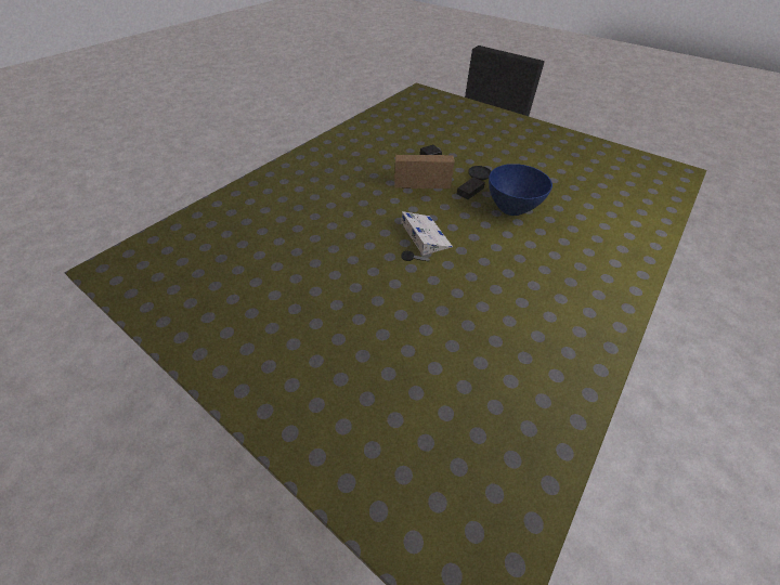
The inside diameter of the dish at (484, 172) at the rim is 5.5 cm.
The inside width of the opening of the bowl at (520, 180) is 12.6 cm.
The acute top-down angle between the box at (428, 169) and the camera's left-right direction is 0°.
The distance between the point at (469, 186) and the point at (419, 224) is 18.9 cm.
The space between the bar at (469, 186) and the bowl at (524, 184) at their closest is 4.0 cm.
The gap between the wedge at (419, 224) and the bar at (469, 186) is 10.8 cm.
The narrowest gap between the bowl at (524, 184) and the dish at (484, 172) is 6.4 cm.
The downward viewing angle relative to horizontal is 49°.
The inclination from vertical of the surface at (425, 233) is 66°.
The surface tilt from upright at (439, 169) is 0°.
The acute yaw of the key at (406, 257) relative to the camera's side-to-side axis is 16°.
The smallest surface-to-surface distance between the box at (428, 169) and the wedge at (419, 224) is 10.4 cm.
